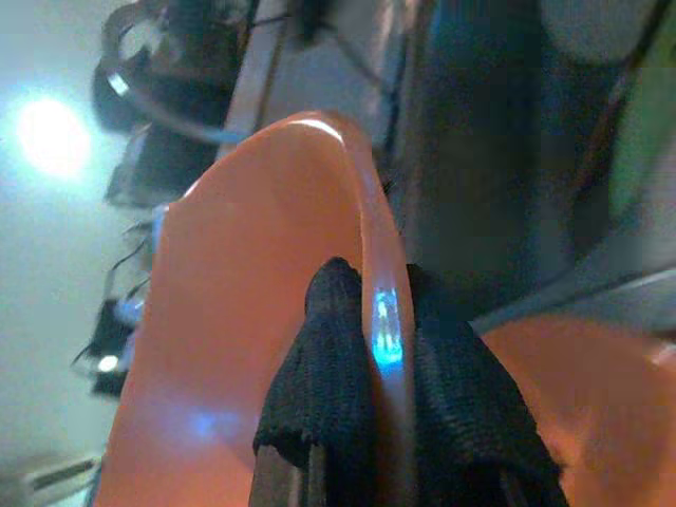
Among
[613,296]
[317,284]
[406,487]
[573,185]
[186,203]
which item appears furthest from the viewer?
[573,185]

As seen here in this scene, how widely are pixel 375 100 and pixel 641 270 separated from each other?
54.1 cm

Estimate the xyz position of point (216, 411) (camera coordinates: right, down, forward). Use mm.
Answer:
(-59, 73, 205)

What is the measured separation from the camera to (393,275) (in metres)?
0.07

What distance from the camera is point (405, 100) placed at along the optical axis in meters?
0.61

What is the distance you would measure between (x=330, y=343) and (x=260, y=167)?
99 millimetres

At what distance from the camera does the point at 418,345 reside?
0.07 metres

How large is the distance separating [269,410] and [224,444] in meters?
0.16

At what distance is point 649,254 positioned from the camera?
14.1cm

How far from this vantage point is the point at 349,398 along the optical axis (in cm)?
5.9

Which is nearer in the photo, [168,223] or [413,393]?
[413,393]

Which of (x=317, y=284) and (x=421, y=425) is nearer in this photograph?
(x=421, y=425)

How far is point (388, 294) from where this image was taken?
0.230ft

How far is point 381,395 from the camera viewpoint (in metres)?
0.06

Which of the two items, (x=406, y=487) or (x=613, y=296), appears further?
(x=613, y=296)

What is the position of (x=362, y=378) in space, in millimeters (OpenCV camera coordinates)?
(3, 18, 62)

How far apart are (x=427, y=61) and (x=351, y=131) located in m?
0.50

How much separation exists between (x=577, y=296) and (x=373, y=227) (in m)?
0.12

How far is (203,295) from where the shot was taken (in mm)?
208

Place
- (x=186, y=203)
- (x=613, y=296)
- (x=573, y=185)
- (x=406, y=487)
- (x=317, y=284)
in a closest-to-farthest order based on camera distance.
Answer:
(x=406, y=487) < (x=317, y=284) < (x=613, y=296) < (x=186, y=203) < (x=573, y=185)

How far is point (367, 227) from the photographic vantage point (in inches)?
3.07

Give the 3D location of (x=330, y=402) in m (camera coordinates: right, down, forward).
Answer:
(-0.001, 0.020, 0.058)
